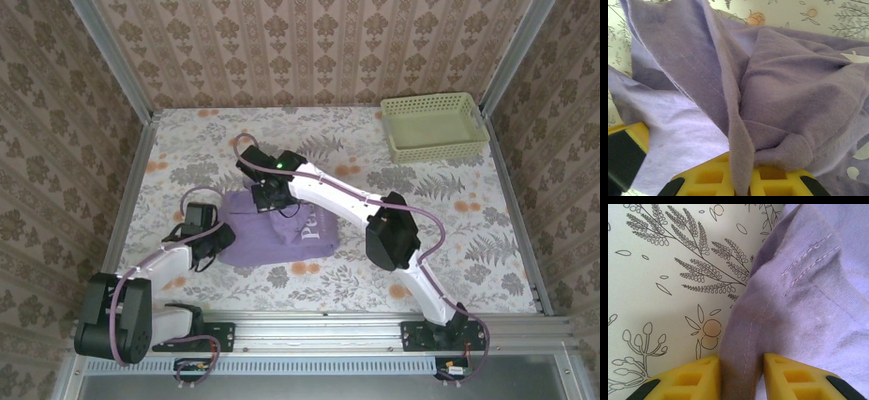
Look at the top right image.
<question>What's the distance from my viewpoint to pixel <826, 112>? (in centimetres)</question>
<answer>about 9.1 cm</answer>
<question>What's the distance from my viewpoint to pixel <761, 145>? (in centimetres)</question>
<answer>about 8.5 cm</answer>
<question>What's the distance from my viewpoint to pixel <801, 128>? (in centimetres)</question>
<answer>about 8.9 cm</answer>
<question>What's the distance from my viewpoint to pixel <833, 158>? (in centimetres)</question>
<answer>about 9.9 cm</answer>
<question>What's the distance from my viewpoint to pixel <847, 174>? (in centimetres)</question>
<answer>about 16.7 cm</answer>
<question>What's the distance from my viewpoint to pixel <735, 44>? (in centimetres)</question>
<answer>about 16.1 cm</answer>
